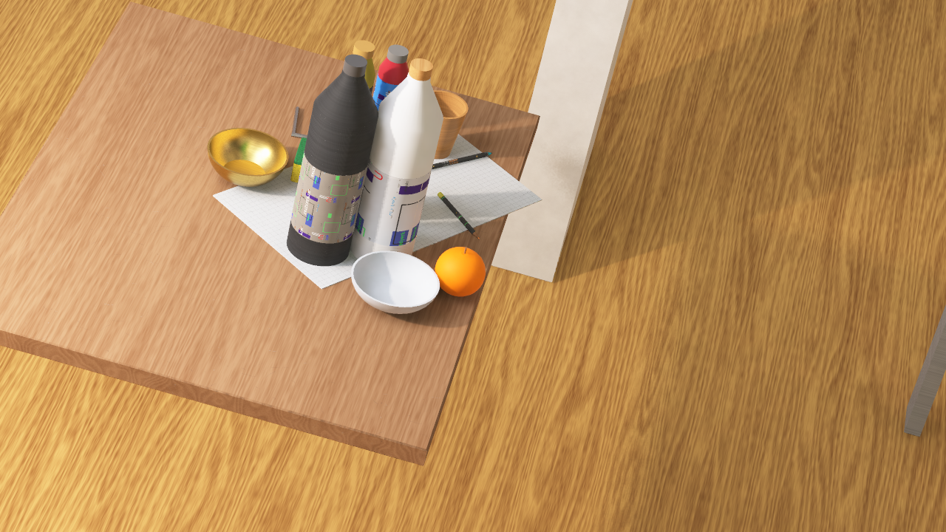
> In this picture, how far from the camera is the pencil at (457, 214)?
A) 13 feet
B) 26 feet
A
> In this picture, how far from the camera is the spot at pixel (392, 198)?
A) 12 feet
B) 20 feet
A
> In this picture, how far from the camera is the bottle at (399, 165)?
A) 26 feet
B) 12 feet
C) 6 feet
B
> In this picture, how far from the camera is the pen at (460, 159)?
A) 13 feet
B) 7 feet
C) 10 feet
A
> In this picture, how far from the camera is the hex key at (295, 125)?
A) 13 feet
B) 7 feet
A
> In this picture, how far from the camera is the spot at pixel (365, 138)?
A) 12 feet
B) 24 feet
A
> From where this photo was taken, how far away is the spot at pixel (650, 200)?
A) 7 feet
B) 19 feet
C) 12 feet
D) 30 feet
B
